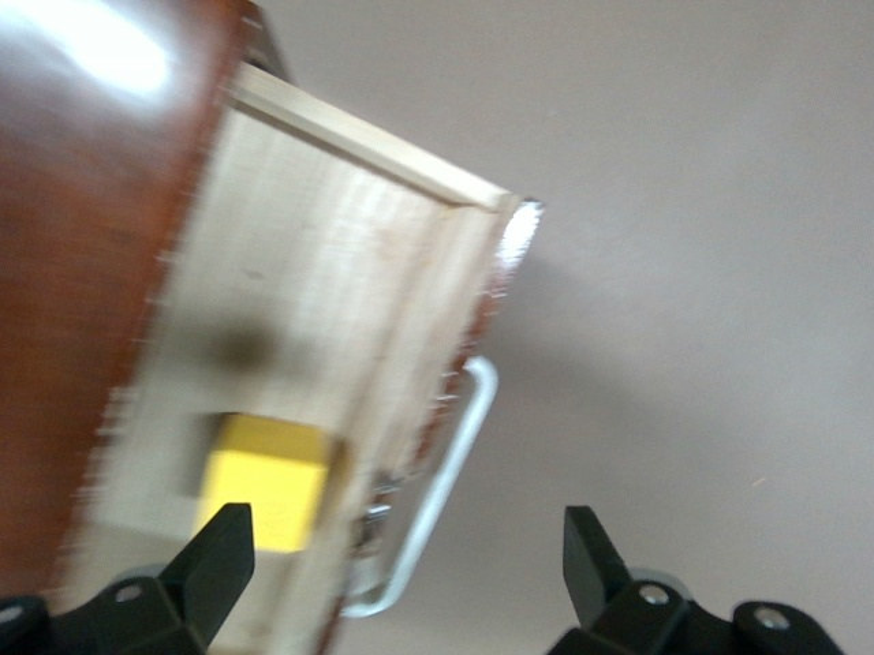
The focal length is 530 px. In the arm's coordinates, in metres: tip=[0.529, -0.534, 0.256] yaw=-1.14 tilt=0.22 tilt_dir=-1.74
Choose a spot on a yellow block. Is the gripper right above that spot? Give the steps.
Yellow block: at (266, 497)
Going straight down, the gripper lands at: (378, 398)
Offset right in the image ≈ -0.059 m
Offset up in the image ≈ -0.039 m
Image right, in the arm's axes = (cos(yaw), sin(yaw)) = (cos(-1.14), sin(-1.14)) = (0.418, -0.909)
Image up, in the arm's axes = (-sin(yaw), cos(yaw)) = (0.909, 0.418)
Move = offset right × image right + offset up × image up = -0.059 × (0.418, -0.909) + (-0.039) × (0.909, 0.418) = (-0.060, 0.037) m
Goal = tip + move = (0.529, -0.534) + (-0.060, 0.037) = (0.469, -0.497) m
Distance to move = √((-0.060)² + 0.037²) = 0.070 m
Lined up (within 0.02 m)? 0.070 ≥ 0.02, so no
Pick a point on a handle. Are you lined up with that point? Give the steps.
Handle: at (444, 493)
Going straight down, the gripper lands at: (378, 398)
Offset right in the image ≈ 0.060 m
Offset up in the image ≈ -0.137 m
Image right, in the arm's axes = (cos(yaw), sin(yaw)) = (cos(-1.14), sin(-1.14)) = (0.418, -0.909)
Image up, in the arm's axes = (-sin(yaw), cos(yaw)) = (0.909, 0.418)
Move = offset right × image right + offset up × image up = 0.060 × (0.418, -0.909) + (-0.137) × (0.909, 0.418) = (-0.099, -0.112) m
Goal = tip + move = (0.529, -0.534) + (-0.099, -0.112) = (0.430, -0.646) m
Distance to move = √((-0.099)² + (-0.112)²) = 0.149 m
Lined up (within 0.02 m)? 0.149 ≥ 0.02, so no
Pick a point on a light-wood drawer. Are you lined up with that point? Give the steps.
Light-wood drawer: at (316, 328)
Going straight down, the gripper lands at: (378, 398)
Offset right in the image ≈ -0.031 m
Offset up in the image ≈ 0.037 m
Image right, in the arm's axes = (cos(yaw), sin(yaw)) = (cos(-1.14), sin(-1.14)) = (0.418, -0.909)
Image up, in the arm's axes = (-sin(yaw), cos(yaw)) = (0.909, 0.418)
Move = offset right × image right + offset up × image up = -0.031 × (0.418, -0.909) + 0.037 × (0.909, 0.418) = (0.021, 0.044) m
Goal = tip + move = (0.529, -0.534) + (0.021, 0.044) = (0.550, -0.490) m
Distance to move = √(0.021² + 0.044²) = 0.049 m
Lined up (within 0.02 m)? 0.049 ≥ 0.02, so no
